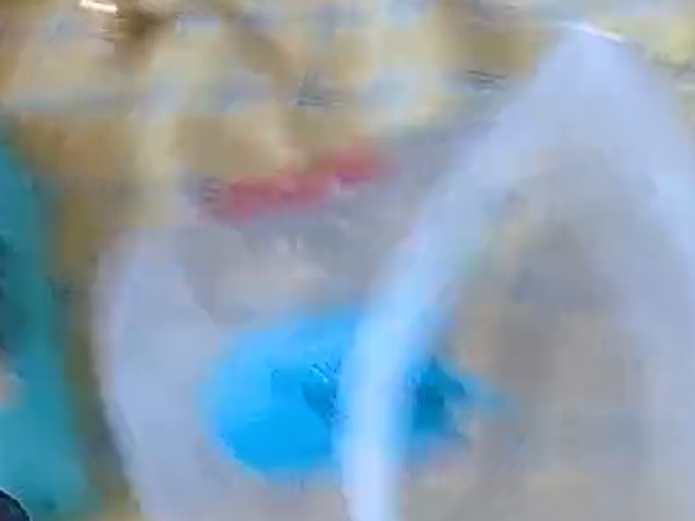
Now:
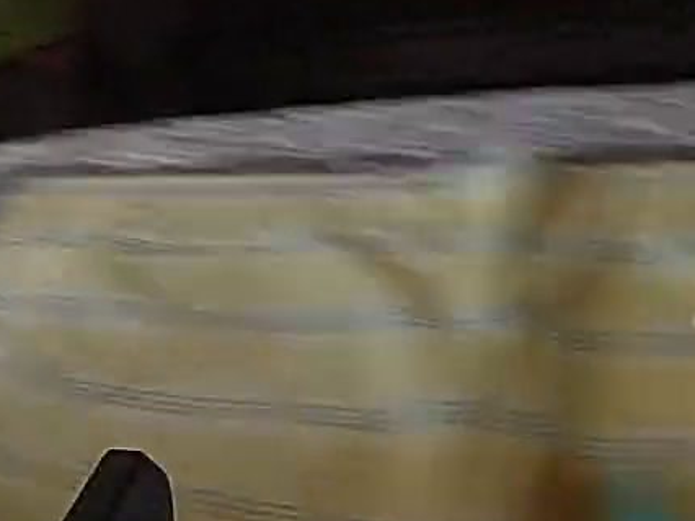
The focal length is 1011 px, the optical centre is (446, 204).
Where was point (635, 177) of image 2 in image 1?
out of view
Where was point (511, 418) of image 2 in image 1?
out of view
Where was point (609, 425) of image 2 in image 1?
out of view
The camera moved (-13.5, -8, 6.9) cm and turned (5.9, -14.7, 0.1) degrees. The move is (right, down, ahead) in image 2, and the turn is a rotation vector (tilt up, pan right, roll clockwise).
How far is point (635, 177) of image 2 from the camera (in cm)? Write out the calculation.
In image 1: out of view, so can't triangulate
Depth ~ 43.7 cm
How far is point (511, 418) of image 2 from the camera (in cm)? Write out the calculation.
In image 1: out of view, so can't triangulate
Depth ~ 34.4 cm
